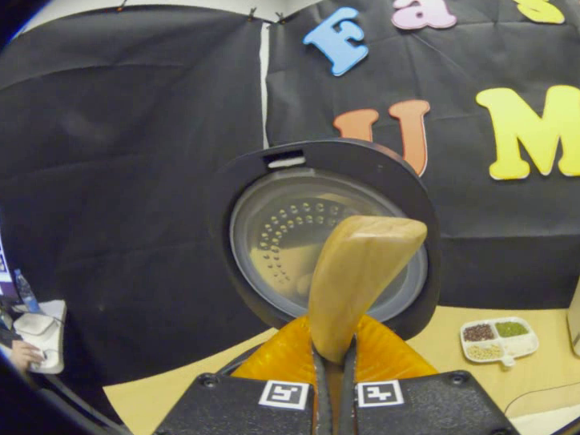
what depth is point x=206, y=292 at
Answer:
80.8 cm
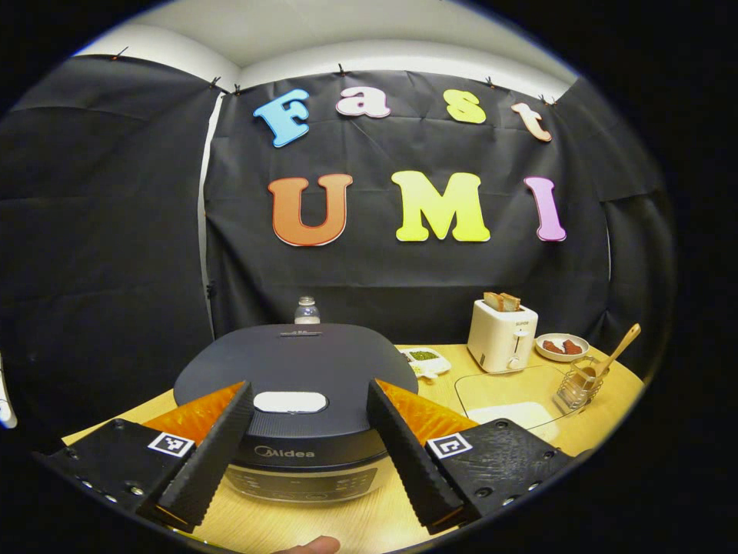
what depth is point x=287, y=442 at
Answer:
10.7 cm
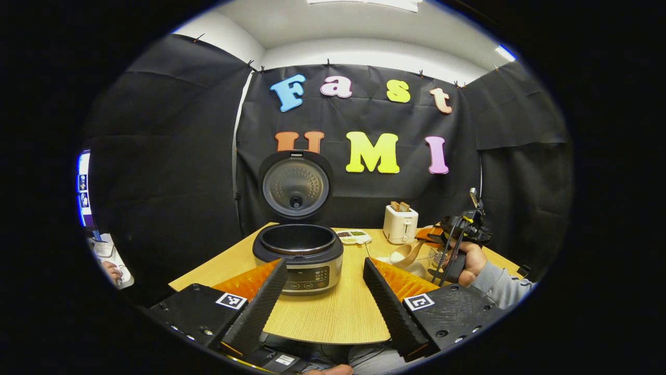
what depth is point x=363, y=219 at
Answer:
99.0 cm
